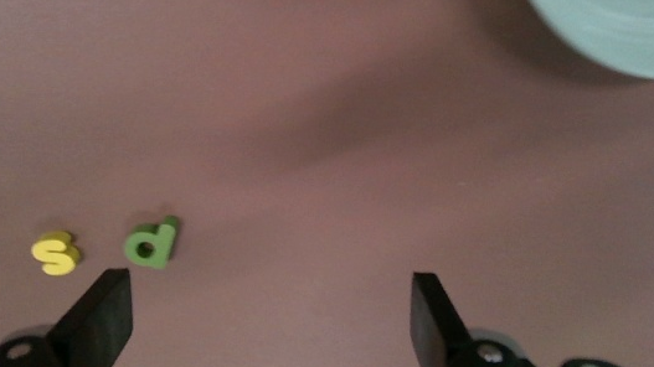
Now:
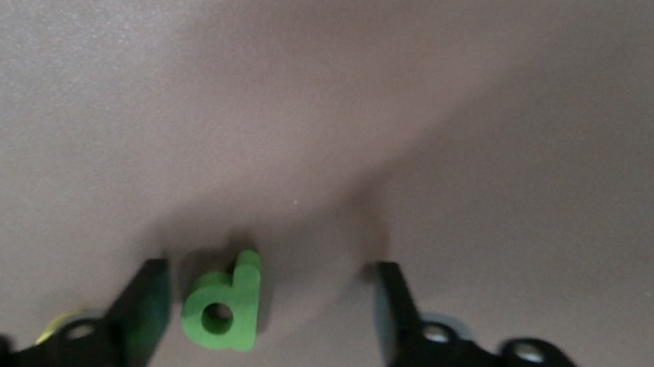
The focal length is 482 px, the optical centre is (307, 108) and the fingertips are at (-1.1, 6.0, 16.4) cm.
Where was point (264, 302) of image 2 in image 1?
[175, 243]
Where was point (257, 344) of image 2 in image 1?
[168, 265]
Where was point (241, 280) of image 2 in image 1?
[162, 232]
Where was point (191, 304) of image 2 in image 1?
[130, 240]
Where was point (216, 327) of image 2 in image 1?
[144, 254]
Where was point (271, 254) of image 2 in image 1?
[185, 220]
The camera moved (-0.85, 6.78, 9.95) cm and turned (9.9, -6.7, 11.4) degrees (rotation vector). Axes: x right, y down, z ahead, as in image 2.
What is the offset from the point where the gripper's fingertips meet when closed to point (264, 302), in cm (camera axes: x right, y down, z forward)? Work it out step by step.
Same point in image 1: (175, 243)
Lens distortion: small
Without the rotation = (175, 243) rotated by (-9.9, 6.7, -11.4) degrees = (266, 353)
Disparity in y = 353 - 302 = 51 px
Pixels from centre = 353 - 108 = 245 px
Depth = (focal length · move down - pixels from centre · move ahead) / disparity = (482 · 6.78 - 245 · 9.95) / 51 = (3267.96 - 2437.75) / 51 = 830.21 / 51 = 16.3 cm
Right of the camera = (x - centre x) · depth / focal length = (264 - 307) · 16.3 / 482 = -1.5 cm
Down from the camera = (y - centre y) · depth / focal length = (302 - 108) · 16.3 / 482 = 6.6 cm
From the fingertips = (right, down, depth) - fingertips = (-1.5, 6.6, 16.3) - (-1.1, 6.0, 16.4) = (-0.4, 0.6, -0.1) cm
Between the fingers? yes
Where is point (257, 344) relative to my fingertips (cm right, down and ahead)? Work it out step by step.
Same point in image 1: (168, 265)
Lens distortion: small
Without the rotation = (168, 265) rotated by (-9.9, 6.7, -11.4) degrees = (262, 379)
Disparity in y = 379 - 344 = 35 px
Pixels from centre = 379 - 108 = 271 px
Depth = (focal length · move down - pixels from centre · move ahead) / disparity = (482 · 6.78 - 271 · 9.95) / 35 = (3267.96 - 2696.45) / 35 = 571.51 / 35 = 16.3 cm
Right of the camera = (x - centre x) · depth / focal length = (257 - 307) · 16.3 / 482 = -1.7 cm
Down from the camera = (y - centre y) · depth / focal length = (344 - 108) · 16.3 / 482 = 8.0 cm
From the fingertips = (right, down, depth) - fingertips = (-1.7, 8.0, 16.3) - (-1.1, 6.0, 16.4) = (-0.6, 2.0, -0.1) cm
Between the fingers? no
